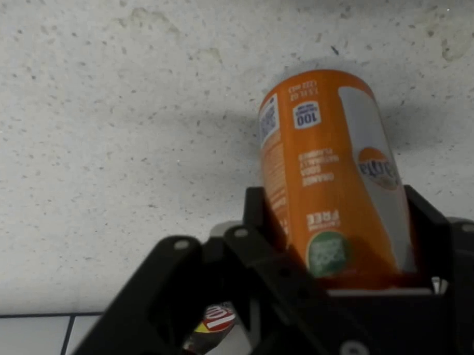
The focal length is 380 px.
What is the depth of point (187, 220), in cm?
28.9
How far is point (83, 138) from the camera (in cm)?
21.9
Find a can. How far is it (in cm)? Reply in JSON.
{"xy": [335, 196], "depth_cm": 13.0}
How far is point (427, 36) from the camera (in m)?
0.182
